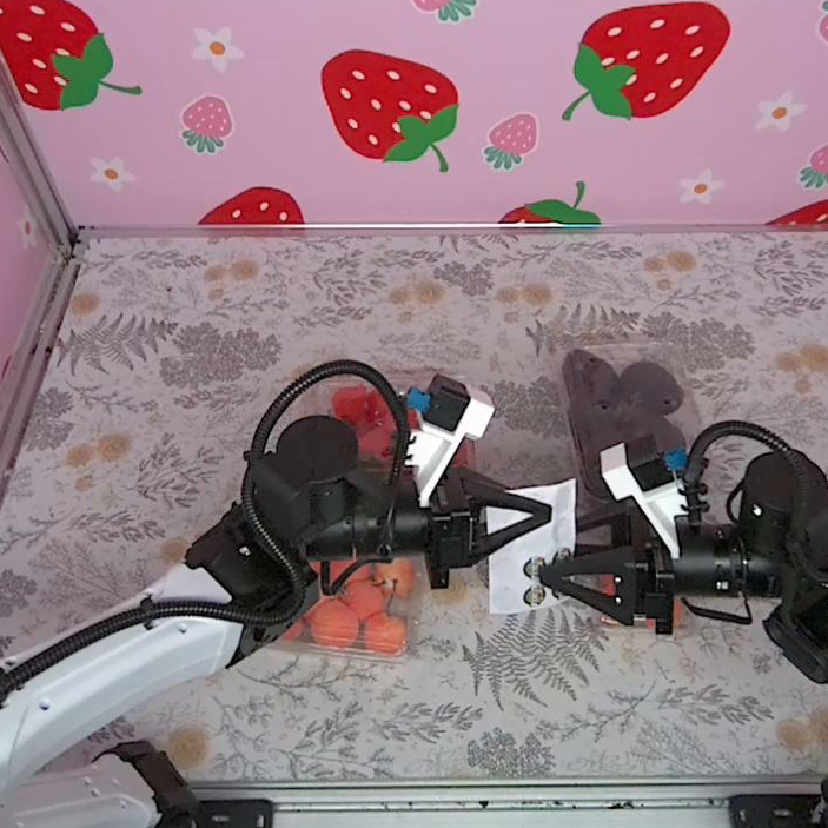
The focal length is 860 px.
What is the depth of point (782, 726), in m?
0.822
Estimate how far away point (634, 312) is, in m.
1.151
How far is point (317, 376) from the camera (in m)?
0.569
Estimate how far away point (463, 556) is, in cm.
66.0
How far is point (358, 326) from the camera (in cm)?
113.2
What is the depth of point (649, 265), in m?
1.203
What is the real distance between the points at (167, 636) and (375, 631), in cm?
33.8
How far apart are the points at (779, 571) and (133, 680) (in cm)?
46.7
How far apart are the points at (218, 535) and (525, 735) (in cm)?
38.8
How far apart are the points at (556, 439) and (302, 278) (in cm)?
41.7
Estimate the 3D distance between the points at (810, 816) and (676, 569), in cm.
30.7
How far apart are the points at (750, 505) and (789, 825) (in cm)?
35.3
